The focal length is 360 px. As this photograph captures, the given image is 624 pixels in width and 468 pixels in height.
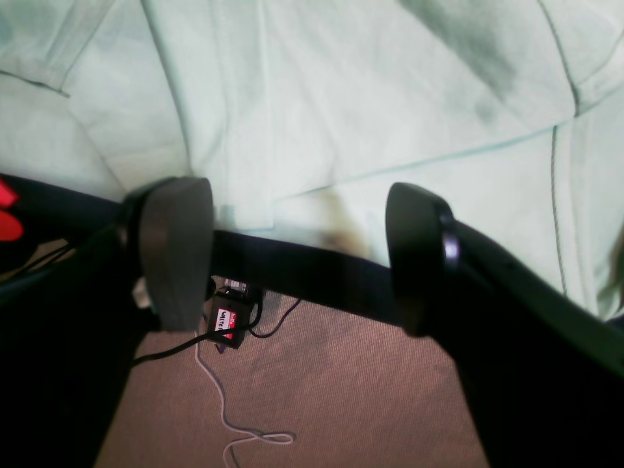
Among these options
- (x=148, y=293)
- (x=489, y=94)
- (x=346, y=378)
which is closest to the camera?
(x=148, y=293)

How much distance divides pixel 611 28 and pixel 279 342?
91.4cm

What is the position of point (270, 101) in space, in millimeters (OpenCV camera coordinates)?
(-17, -54, 146)

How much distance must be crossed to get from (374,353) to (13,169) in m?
0.895

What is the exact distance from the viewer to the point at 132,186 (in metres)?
0.161

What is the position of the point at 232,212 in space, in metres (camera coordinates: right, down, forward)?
(-0.037, -0.010, 0.162)

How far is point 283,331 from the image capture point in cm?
93.8

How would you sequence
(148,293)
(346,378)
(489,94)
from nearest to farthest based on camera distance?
(148,293), (489,94), (346,378)

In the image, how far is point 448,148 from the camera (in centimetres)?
14.6

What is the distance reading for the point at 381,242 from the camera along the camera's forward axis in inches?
6.43

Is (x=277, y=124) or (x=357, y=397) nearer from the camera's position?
(x=277, y=124)

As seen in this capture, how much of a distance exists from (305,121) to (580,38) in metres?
0.100

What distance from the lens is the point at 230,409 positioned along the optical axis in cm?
100.4

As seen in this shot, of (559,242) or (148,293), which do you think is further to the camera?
(559,242)

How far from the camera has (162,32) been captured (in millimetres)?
139

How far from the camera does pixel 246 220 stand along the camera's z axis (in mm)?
163

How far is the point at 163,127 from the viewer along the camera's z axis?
152 millimetres

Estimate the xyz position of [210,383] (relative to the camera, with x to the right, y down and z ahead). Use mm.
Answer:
(-287, 419, 987)

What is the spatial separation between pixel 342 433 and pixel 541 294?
3.523 ft

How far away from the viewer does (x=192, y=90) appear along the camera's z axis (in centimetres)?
14.6

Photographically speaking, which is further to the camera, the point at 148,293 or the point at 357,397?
the point at 357,397

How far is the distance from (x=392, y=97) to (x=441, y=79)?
0.060 feet

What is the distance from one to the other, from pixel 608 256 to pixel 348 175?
11.1 centimetres
